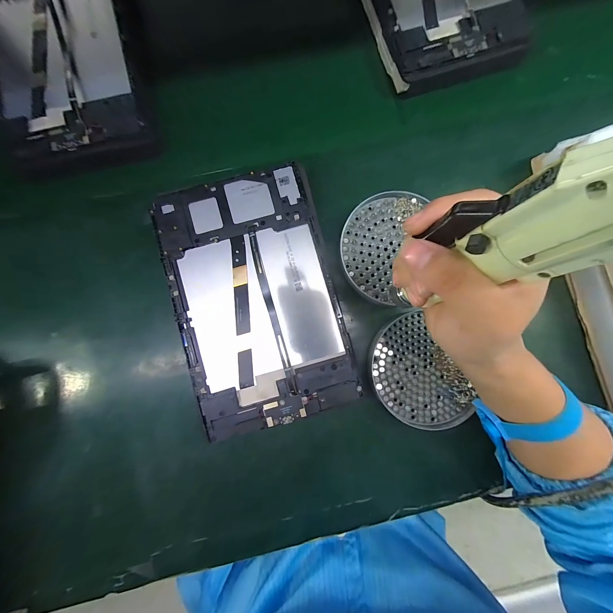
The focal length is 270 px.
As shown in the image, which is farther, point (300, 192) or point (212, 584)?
point (212, 584)

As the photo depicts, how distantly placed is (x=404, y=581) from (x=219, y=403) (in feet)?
0.853

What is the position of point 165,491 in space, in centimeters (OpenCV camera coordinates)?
(-13.8, 18.1, 26.2)

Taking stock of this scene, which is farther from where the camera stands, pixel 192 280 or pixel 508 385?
pixel 192 280

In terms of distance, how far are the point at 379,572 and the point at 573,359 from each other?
305 mm

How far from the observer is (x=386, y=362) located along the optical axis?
0.885 ft

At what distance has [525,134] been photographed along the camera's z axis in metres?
0.296

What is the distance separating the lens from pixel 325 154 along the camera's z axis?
293mm

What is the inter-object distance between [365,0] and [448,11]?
9.2 centimetres

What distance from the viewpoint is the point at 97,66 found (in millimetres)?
271

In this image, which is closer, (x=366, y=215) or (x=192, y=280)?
(x=366, y=215)

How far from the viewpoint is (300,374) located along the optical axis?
0.252 m

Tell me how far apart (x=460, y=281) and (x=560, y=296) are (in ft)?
0.819

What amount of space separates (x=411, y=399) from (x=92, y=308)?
37.1 cm

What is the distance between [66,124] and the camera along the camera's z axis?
0.263 meters

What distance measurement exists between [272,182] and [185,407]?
0.789ft

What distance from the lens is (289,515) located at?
267 millimetres

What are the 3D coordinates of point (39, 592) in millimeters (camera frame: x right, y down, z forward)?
(-252, 269, 252)

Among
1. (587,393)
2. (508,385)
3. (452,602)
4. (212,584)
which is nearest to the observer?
(508,385)

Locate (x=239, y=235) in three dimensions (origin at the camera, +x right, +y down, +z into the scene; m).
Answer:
(-0.065, -0.069, 0.258)

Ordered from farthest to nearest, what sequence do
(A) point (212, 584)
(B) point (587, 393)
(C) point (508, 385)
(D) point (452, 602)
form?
(A) point (212, 584), (B) point (587, 393), (D) point (452, 602), (C) point (508, 385)

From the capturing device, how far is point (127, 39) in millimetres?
272

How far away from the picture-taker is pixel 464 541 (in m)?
0.959
